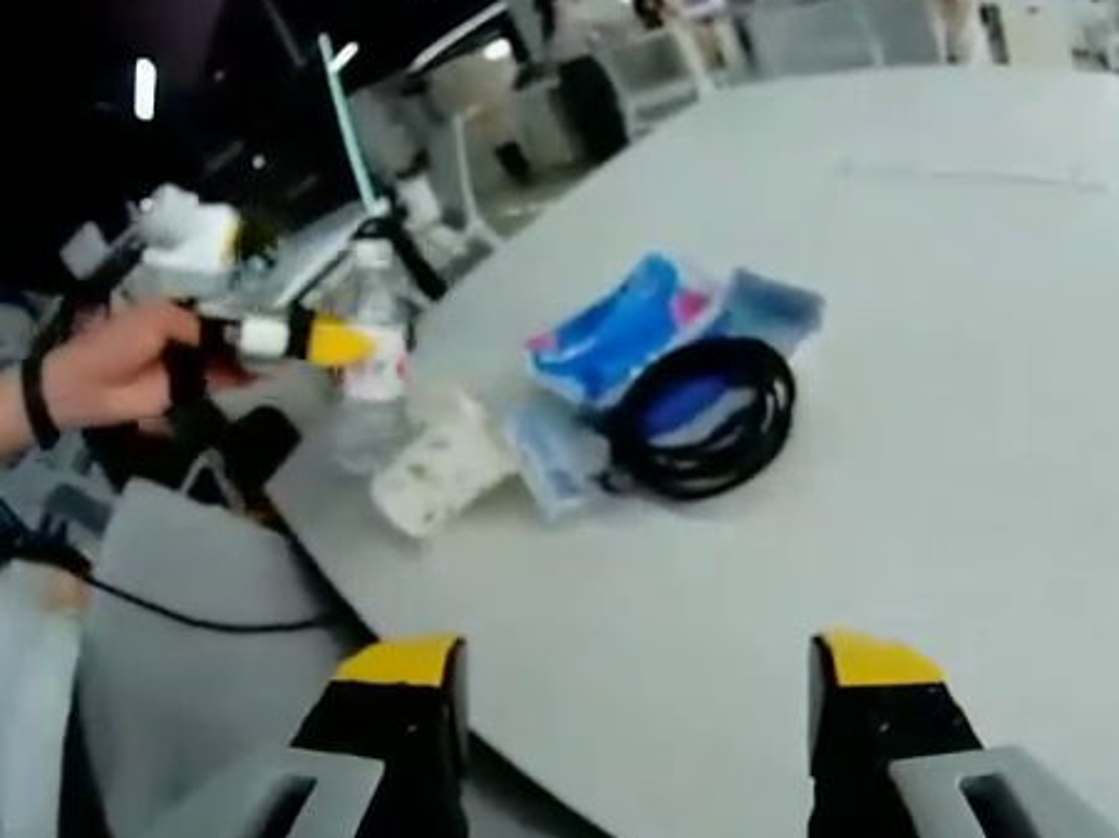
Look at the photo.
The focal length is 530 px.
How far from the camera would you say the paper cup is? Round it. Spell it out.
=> thirty centimetres
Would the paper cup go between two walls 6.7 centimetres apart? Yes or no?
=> yes
